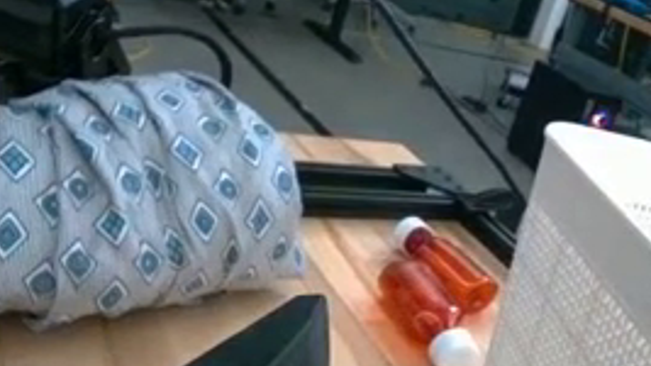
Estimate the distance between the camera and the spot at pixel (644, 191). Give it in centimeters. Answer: 31.4
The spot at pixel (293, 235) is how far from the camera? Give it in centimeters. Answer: 51.4
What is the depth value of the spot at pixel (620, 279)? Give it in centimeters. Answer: 22.2
